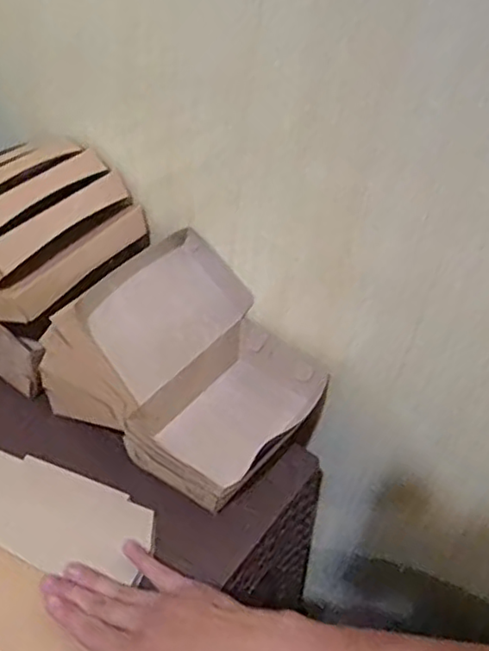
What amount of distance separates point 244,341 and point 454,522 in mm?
289

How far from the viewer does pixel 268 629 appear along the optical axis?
0.440m

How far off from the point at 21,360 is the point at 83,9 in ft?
1.113

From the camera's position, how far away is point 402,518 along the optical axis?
0.730 m

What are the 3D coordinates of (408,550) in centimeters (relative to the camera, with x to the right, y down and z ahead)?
(18.4, 25.3, 74.3)

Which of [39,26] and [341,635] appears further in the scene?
[39,26]

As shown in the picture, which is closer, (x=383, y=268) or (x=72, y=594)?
(x=72, y=594)

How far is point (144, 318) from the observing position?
24.23 inches

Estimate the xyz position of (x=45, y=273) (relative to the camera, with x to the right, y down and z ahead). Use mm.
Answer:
(-186, -48, 609)

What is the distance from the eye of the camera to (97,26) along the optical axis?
0.617 metres

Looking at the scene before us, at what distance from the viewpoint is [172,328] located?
63.3cm

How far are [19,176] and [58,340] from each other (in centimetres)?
18.1

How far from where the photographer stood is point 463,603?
730 mm

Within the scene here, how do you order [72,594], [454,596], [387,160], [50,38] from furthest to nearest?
[454,596], [50,38], [387,160], [72,594]

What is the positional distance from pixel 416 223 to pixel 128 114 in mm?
302

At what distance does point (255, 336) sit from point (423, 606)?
37.2 cm

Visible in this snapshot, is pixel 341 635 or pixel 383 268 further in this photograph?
pixel 383 268

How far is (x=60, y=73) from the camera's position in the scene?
26.48 inches

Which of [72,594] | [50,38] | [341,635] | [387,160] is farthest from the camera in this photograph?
[50,38]

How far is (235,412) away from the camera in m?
0.649

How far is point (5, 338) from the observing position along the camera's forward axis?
63.0 centimetres

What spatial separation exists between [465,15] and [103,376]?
40.0 cm

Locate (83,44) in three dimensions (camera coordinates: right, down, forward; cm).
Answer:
(-15.7, -27.4, 63.7)
